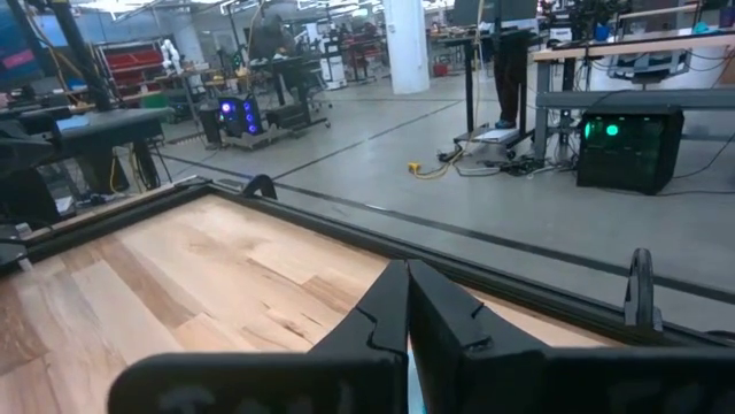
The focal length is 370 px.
The estimated depth of the spot at (144, 304) from the camera is 0.44 m.
From where the picture was taken, the spot at (250, 289) is about 0.44 m away.
The spot at (565, 231) has a depth from the camera of 2.02 m.
In camera coordinates, the spot at (315, 186) has a depth of 3.30 m.
Measured from the camera, the closer of the spot at (337, 116) and the spot at (664, 289) is the spot at (664, 289).
The camera is separated from the spot at (596, 305) by 0.32 m.
